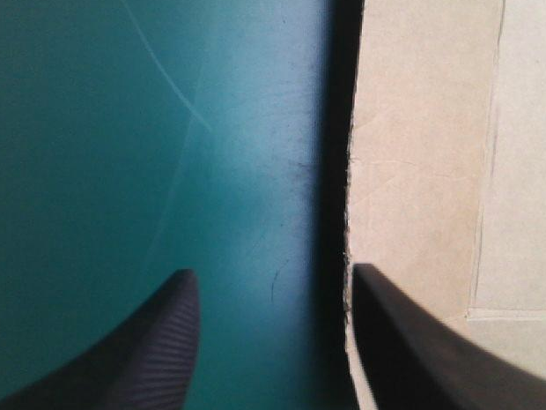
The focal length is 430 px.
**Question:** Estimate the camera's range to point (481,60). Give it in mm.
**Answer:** Around 256 mm.

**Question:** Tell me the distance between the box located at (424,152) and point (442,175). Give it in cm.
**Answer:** Around 2.0 cm.

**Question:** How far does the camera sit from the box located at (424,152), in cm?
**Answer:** Around 25.5 cm.

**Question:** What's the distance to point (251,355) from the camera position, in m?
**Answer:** Around 0.262 m.

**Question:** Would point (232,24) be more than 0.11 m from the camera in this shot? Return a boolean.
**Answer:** True

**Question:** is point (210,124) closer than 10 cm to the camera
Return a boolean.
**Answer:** False

